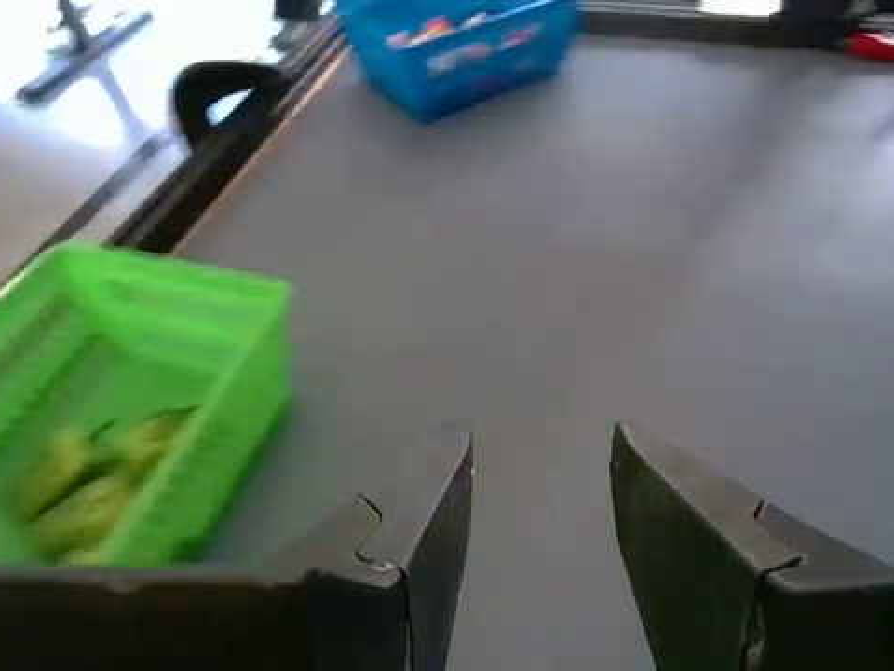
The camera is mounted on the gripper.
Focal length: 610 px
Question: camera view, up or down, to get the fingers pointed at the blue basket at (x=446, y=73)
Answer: up

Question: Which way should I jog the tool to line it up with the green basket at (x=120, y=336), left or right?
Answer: left

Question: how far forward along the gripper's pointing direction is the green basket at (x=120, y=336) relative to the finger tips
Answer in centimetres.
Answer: 16.3 centimetres

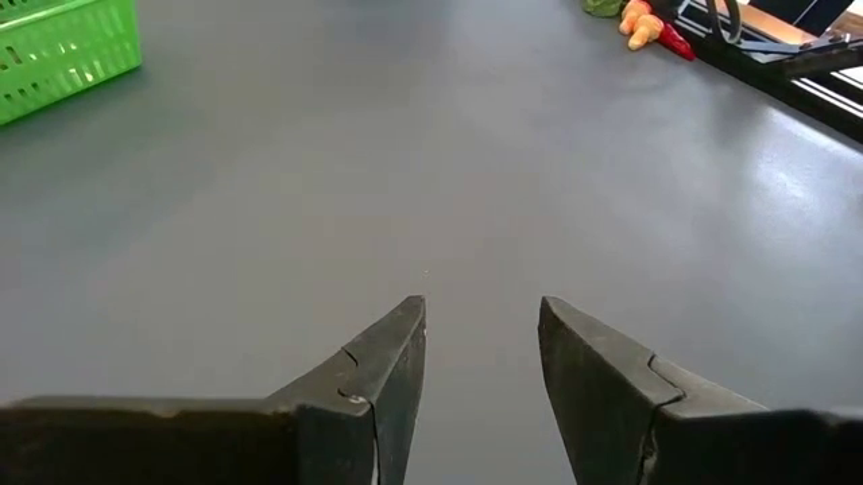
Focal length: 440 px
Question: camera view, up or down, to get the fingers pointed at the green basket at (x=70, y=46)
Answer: up

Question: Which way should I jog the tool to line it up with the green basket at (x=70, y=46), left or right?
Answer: left

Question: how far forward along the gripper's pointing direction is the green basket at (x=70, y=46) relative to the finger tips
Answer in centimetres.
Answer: 17.6 centimetres

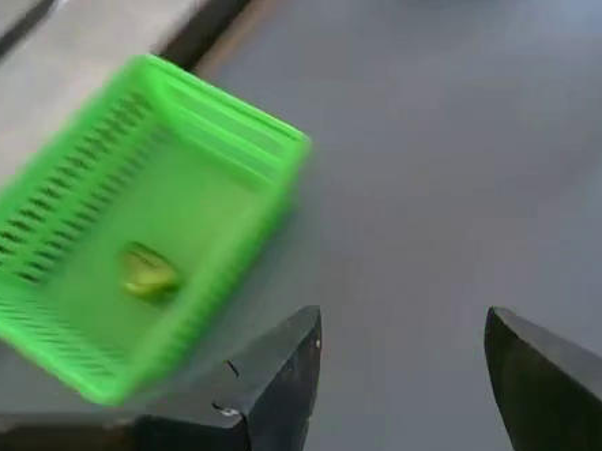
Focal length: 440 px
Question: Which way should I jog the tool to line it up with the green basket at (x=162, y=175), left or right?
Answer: left

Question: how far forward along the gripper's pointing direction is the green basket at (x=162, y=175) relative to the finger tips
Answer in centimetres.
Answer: 17.4 centimetres

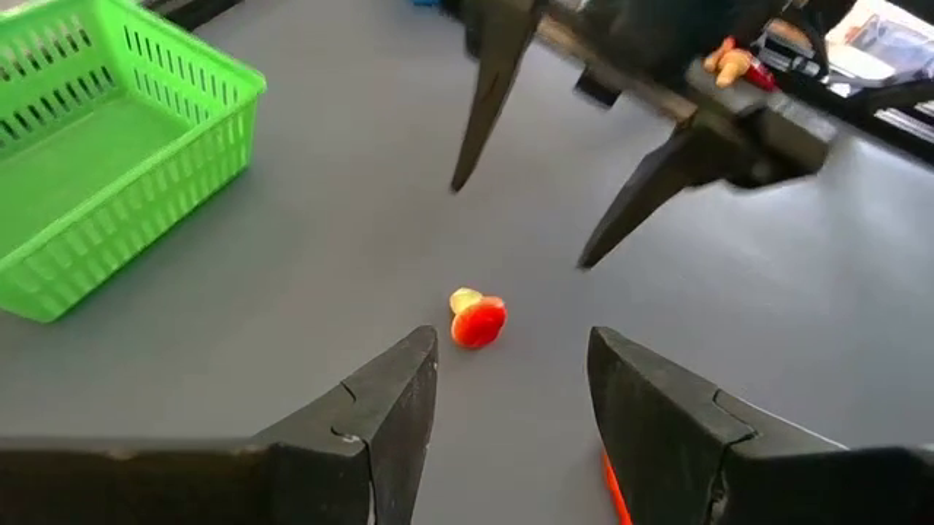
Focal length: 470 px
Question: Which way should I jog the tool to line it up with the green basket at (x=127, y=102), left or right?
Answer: left

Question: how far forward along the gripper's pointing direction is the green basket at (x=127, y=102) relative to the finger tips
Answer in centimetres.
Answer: 19.3 centimetres

